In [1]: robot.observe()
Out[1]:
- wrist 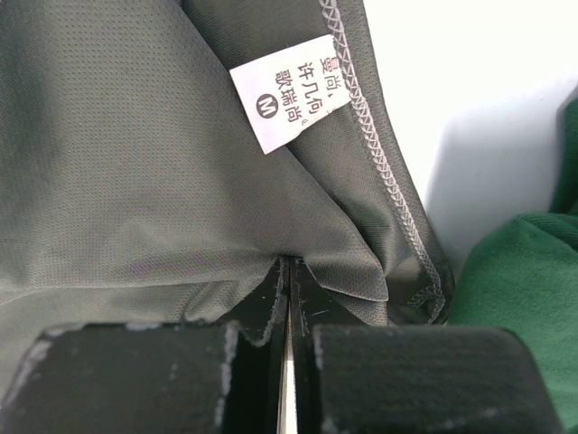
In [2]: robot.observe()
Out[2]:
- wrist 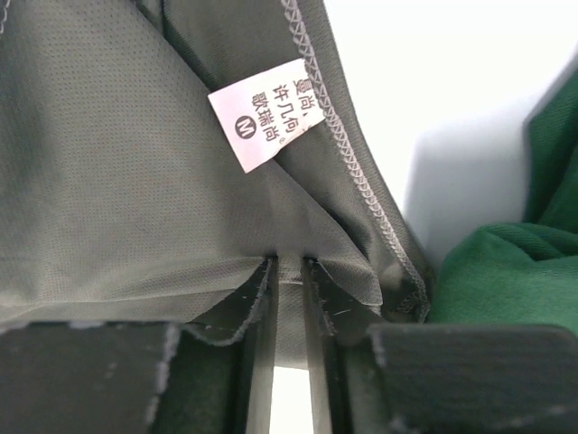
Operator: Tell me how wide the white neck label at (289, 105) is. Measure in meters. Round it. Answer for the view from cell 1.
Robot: 0.03 m
